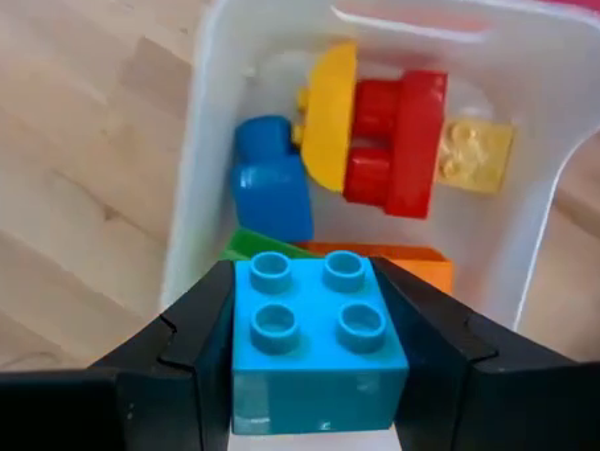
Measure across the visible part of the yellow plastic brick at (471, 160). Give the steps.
Real span ~ 3.2 cm
Endpoints: (466, 188), (480, 121)
Span in pixels = sqrt((480 - 466)**2 + (188 - 121)**2) = 68 px
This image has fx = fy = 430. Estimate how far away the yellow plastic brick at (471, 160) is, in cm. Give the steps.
Distance from the camera = focal length * real span / span in pixels = 430 * 3.2 / 68 = 20.2 cm
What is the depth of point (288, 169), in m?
0.191
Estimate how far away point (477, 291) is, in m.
0.226
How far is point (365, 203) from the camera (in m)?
0.197
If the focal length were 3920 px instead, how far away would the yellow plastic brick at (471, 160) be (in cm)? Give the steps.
Distance from the camera = focal length * real span / span in pixels = 3920 * 3.2 / 68 = 184.5 cm
